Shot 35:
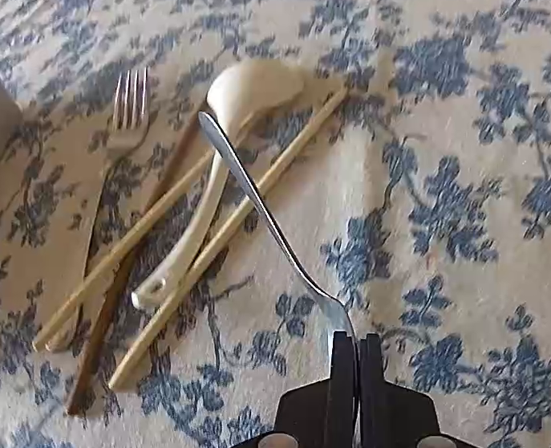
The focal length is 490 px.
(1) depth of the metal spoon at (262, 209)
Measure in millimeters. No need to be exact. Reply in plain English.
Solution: The depth is 228 mm.
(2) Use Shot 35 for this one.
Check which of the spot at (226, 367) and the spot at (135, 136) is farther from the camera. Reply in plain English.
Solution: That's the spot at (135, 136).
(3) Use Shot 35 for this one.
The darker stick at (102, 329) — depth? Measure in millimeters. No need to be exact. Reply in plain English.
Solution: Approximately 213 mm.
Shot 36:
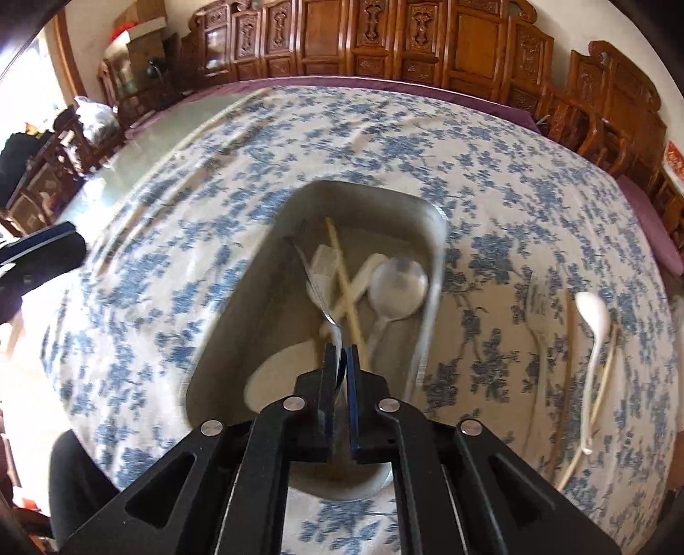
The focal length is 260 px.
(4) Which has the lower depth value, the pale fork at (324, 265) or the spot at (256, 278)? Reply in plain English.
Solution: the spot at (256, 278)
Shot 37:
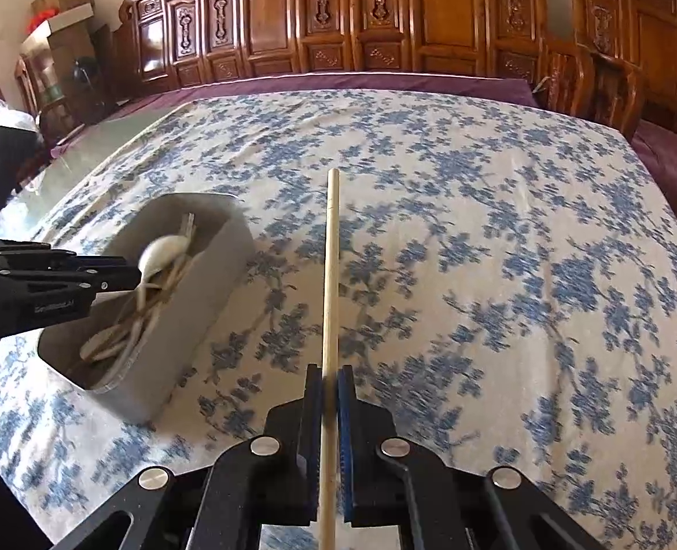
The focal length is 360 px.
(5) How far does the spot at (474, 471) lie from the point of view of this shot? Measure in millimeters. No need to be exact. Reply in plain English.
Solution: 175 mm.
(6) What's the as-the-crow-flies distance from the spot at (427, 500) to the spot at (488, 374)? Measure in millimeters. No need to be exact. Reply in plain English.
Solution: 181 mm or so.
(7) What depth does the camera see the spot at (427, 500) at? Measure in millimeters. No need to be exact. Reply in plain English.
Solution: I'd say 60 mm.
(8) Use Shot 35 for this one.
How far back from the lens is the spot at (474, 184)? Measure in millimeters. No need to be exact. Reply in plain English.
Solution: 215 mm or so.
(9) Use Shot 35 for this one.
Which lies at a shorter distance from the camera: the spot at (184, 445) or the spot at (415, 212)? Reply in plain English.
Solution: Closer: the spot at (184, 445)
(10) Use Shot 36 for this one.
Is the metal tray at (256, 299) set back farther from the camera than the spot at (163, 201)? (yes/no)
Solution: No.
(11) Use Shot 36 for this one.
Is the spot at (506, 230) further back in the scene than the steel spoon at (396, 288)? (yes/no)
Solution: Yes.
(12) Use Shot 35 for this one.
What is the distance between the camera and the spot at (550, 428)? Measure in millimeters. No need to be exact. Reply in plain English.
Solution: Somewhere near 144 mm.
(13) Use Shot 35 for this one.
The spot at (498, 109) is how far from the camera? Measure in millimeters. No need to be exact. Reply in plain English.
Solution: The depth is 241 mm.
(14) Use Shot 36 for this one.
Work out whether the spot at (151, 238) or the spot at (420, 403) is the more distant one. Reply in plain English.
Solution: Farther: the spot at (151, 238)
